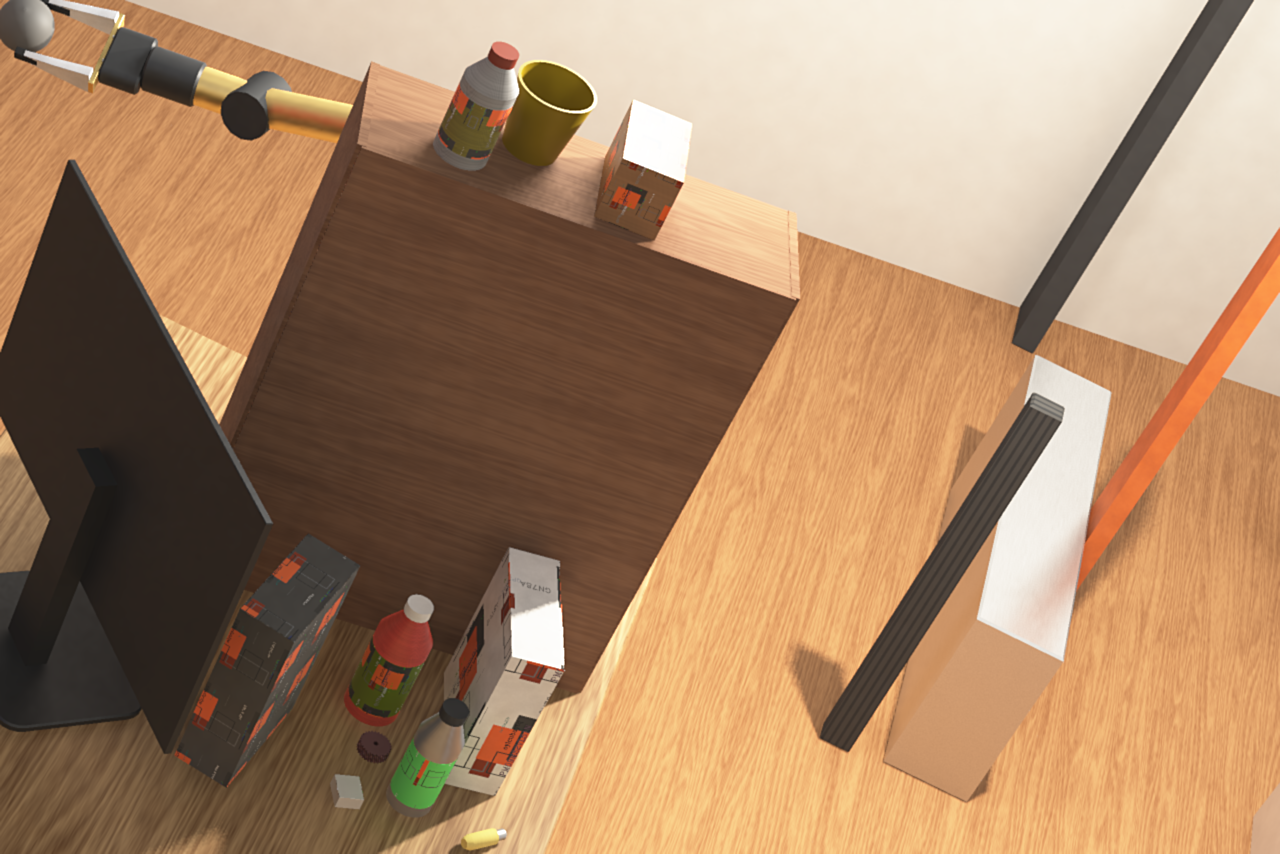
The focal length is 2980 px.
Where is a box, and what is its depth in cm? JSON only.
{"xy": [506, 667], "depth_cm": 319.7}
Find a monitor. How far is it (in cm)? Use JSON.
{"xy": [114, 494], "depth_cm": 304.6}
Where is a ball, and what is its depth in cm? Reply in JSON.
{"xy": [26, 24], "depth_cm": 343.5}
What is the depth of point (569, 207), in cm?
310.6
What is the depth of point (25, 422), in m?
3.209
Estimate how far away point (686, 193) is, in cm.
321.6
